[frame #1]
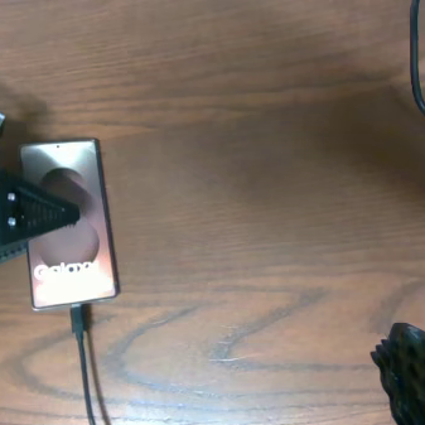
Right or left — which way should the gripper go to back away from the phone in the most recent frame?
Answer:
Right
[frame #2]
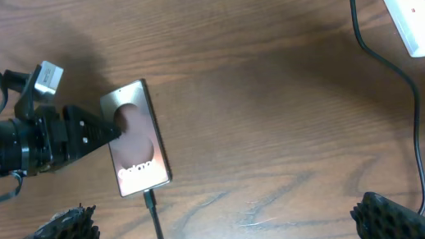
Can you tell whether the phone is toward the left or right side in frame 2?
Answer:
Left
